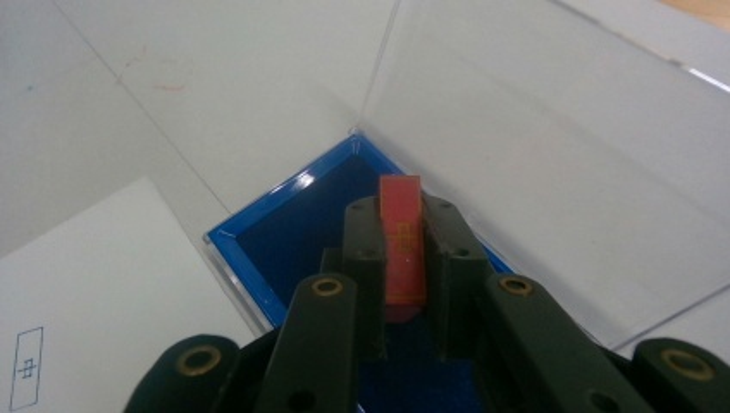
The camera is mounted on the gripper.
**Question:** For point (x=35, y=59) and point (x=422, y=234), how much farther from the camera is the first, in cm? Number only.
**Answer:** 14.2

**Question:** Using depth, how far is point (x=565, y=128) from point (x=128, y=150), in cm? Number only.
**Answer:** 23.4

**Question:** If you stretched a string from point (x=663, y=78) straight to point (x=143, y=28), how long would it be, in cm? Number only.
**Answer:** 32.7

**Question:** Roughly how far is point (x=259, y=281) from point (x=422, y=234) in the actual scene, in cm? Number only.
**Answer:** 7.9

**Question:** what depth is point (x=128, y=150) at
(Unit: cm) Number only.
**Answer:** 19.9

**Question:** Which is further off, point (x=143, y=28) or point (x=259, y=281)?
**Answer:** point (x=143, y=28)

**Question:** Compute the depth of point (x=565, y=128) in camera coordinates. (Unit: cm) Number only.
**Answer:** 20.0

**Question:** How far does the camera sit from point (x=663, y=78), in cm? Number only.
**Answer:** 21.6

